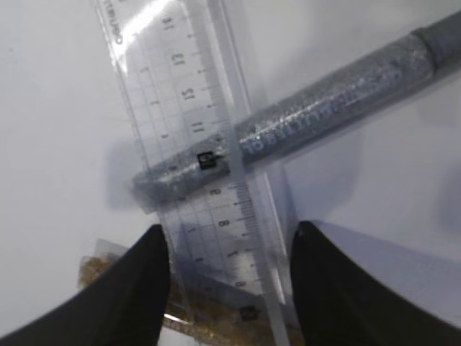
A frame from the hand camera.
* **Image vertical correction to aim the fingers at the silver glue pen located at (x=324, y=101):** up
* **Cam view up-or-down from the tool axis for the gold glue pen located at (x=181, y=311):** down
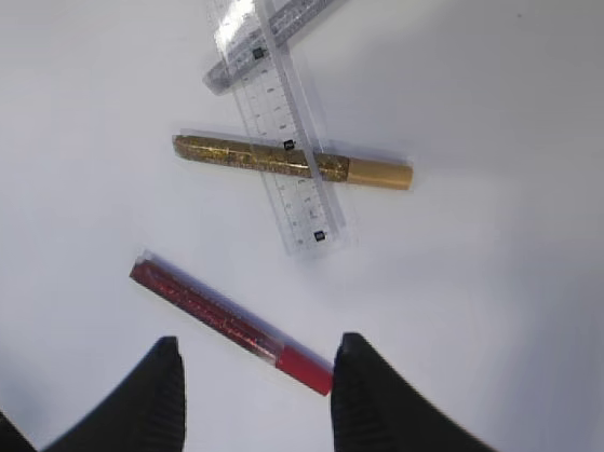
* **Image vertical correction to aim the fingers at the ruler:** up
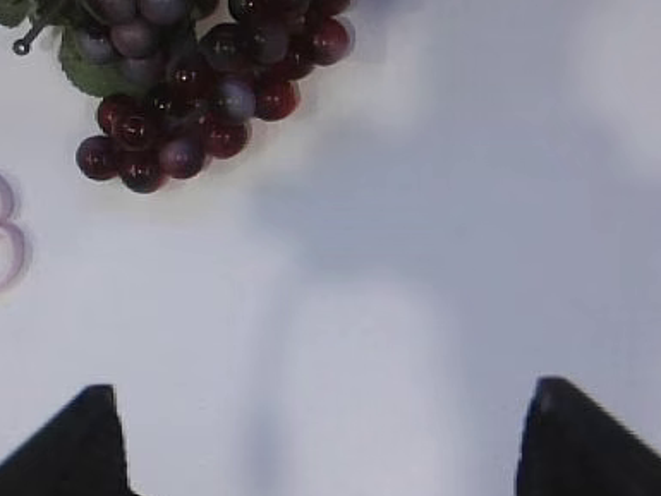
* **Image vertical correction to aim the fingers at the grape located at (x=177, y=4):** up
